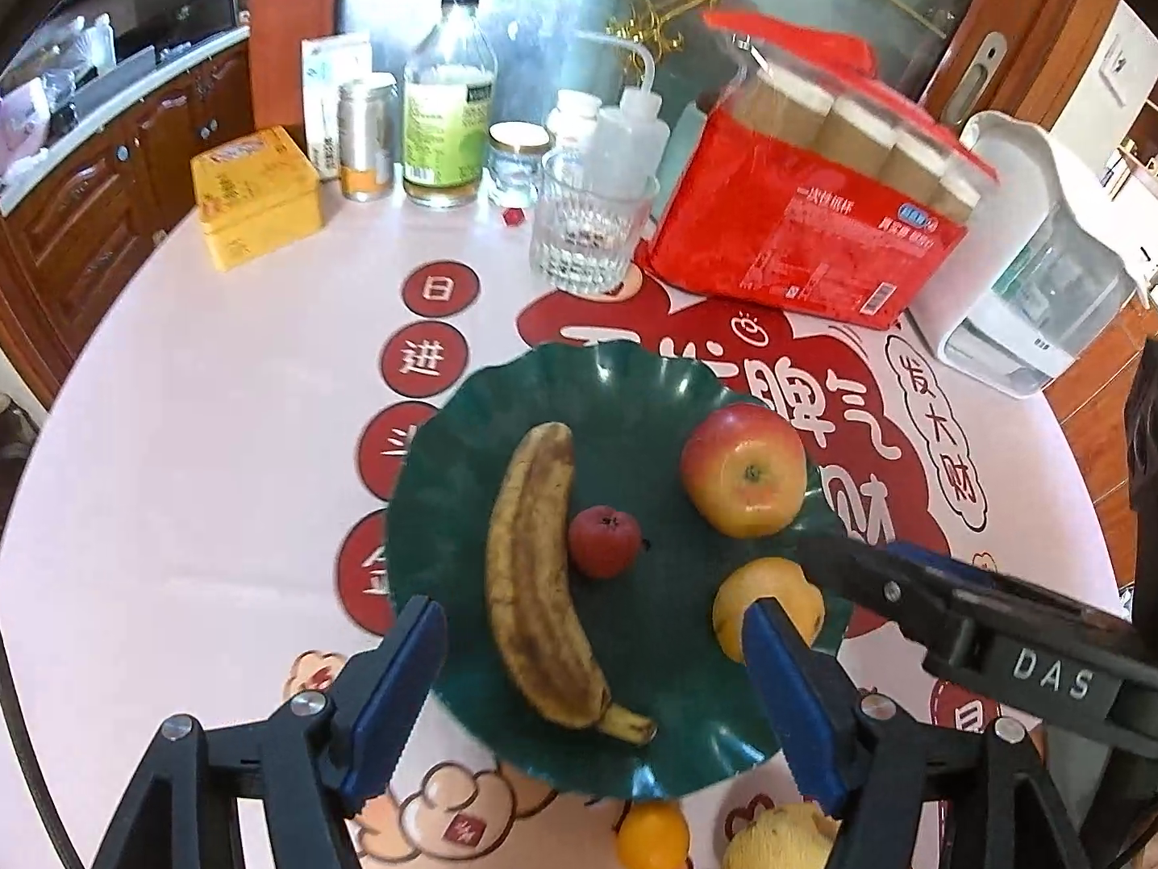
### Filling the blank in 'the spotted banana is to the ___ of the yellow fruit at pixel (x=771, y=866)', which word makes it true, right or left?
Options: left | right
left

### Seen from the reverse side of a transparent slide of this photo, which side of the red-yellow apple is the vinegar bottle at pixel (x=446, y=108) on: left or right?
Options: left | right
right

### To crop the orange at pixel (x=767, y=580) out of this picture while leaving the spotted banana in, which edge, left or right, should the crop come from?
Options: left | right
right

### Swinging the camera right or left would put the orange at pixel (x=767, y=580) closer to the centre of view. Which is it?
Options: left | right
right

